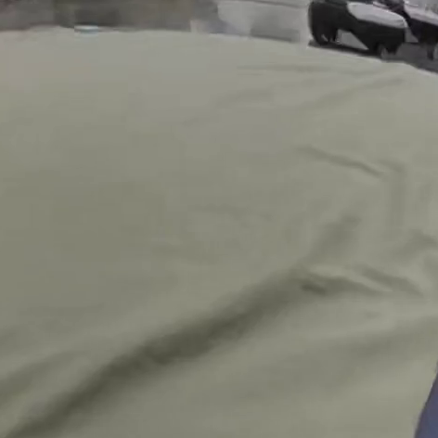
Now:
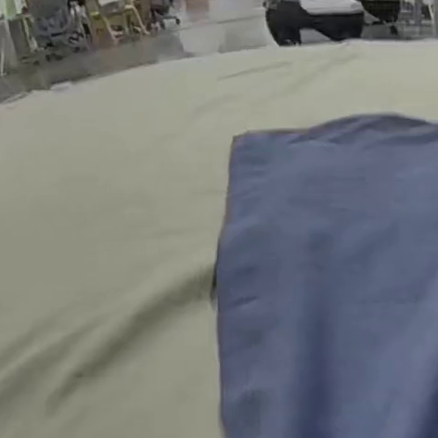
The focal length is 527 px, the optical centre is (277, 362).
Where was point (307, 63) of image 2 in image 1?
[346, 76]
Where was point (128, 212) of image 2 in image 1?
[125, 210]
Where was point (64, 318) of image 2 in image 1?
[25, 336]
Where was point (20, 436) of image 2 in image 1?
out of view
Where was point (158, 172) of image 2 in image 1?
[168, 166]
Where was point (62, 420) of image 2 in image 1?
out of view
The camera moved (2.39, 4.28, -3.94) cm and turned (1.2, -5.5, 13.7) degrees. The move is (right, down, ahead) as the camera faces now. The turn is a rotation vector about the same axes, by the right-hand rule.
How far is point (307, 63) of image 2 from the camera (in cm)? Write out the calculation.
In image 1: (346, 76)
Lens distortion: too large to triangulate
Estimated depth ~ 75.9 cm
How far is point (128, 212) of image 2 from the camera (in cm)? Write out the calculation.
In image 1: (125, 210)
Lens distortion: too large to triangulate
Estimated depth ~ 37.3 cm
